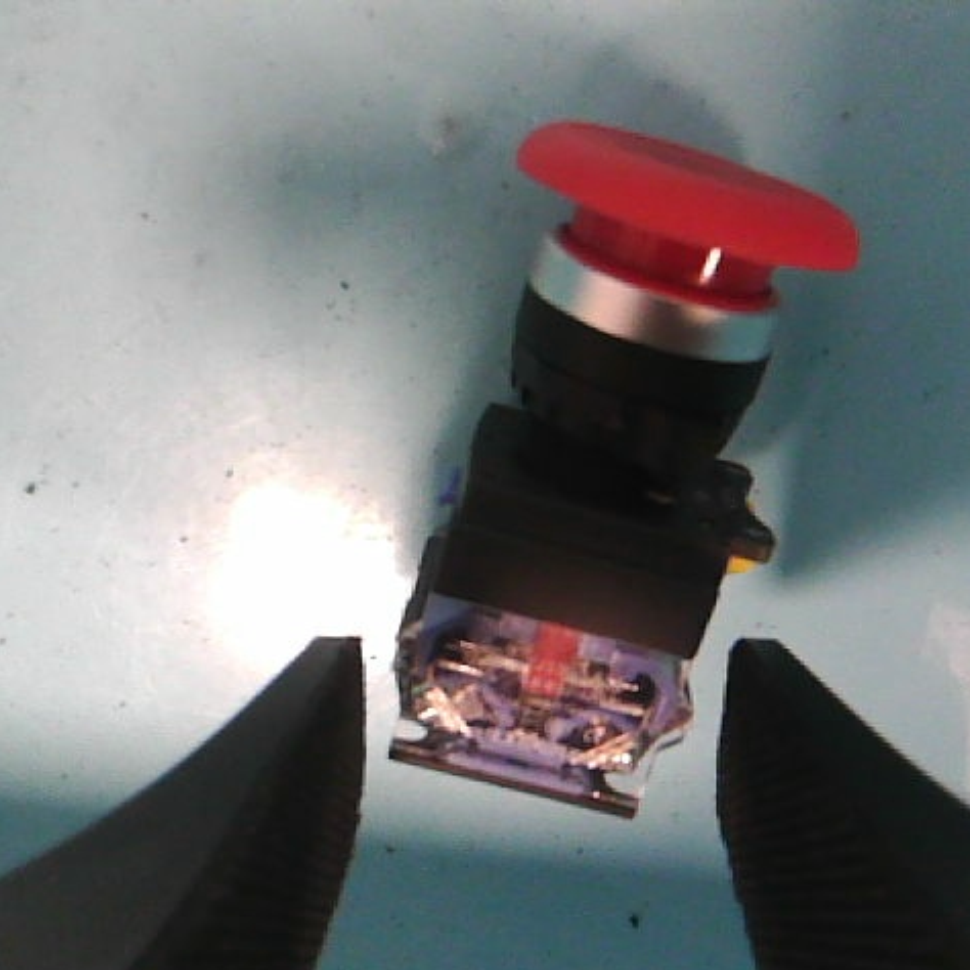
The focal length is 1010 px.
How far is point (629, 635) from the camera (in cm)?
12.1
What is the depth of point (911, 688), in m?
0.158
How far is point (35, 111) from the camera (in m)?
0.136
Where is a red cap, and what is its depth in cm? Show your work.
Pixel: (680, 219)
Edge pixels: (520, 167), (826, 269)
Apparent size = sqrt((826 - 520)^2 + (269 - 167)^2) = 323 px
Actual size: about 3.4 cm
Depth = focal length * actual size / apparent size = 1010 * 3.4 / 323 = 10.6 cm
